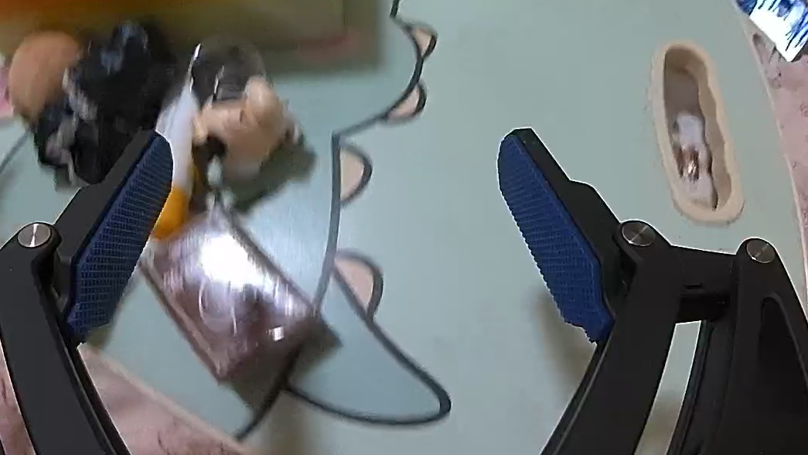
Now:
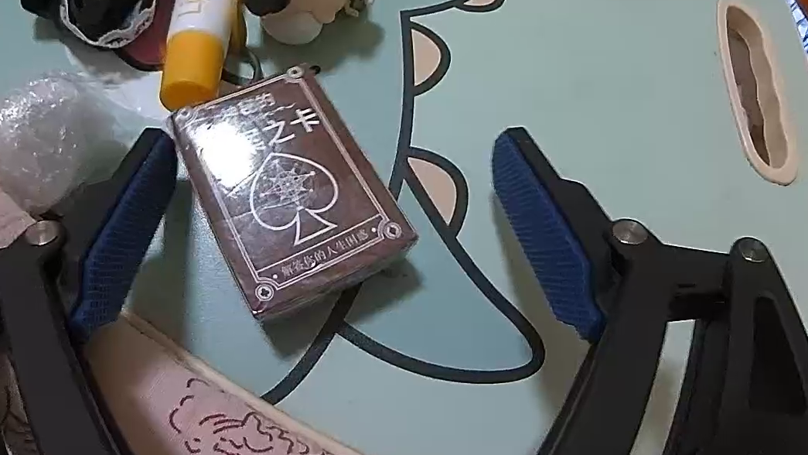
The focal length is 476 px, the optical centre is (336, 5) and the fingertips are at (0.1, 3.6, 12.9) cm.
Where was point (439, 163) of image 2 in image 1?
[360, 260]
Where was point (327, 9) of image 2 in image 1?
[261, 151]
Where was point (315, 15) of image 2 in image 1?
[253, 156]
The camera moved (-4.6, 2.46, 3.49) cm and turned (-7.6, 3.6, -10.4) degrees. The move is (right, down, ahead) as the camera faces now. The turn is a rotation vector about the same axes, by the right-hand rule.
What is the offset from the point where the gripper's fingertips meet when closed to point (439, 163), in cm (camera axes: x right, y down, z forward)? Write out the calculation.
Match in image 1: (360, 260)
Lens distortion: large, but it mostly cancels out here
With the camera's turn undone = (360, 260) rotated by (7.6, -3.6, 10.4) degrees = (291, 182)
Disparity in x = 291 - 439 = -148 px
Pixels from centre = 291 - 336 = -45 px
Depth = (focal length * move right - pixels from centre * move ahead) / disparity = (476 * (-4.6) - (-45) * 3.49) / (-148) = (-2189.6 - (-157.05)) / (-148) = -2032.55 / (-148) = 13.7 cm
Right of the camera ~ 3.2 cm
Down from the camera ~ 4.8 cm
From the fingertips = (right, down, depth) - fingertips = (3.2, 4.8, 13.7) - (0.1, 3.6, 12.9) = (3.1, 1.2, 0.8) cm
Between the fingers? maybe
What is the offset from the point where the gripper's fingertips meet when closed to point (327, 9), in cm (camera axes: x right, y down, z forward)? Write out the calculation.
Match in image 1: (261, 151)
Lens distortion: small
With the camera's turn undone = (261, 151) rotated by (7.6, -3.6, 10.4) degrees = (214, 68)
Disparity in x = 214 - 327 = -113 px
Pixels from centre = 214 - 336 = -122 px
Depth = (focal length * move right - pixels from centre * move ahead) / disparity = (476 * (-4.6) - (-122) * 3.49) / (-113) = (-2189.6 - (-425.78)) / (-113) = -1763.82 / (-113) = 15.6 cm
Right of the camera = (x - centre x) * depth / focal length = (327 - 336) * 15.6 / 476 = -0.3 cm
Down from the camera = (y - centre y) * depth / focal length = (9 - 5) * 15.6 / 476 = 0.1 cm
From the fingertips = (right, down, depth) - fingertips = (-0.3, 0.1, 15.6) - (0.1, 3.6, 12.9) = (-0.4, -3.5, 2.7) cm
Between the fingers? no
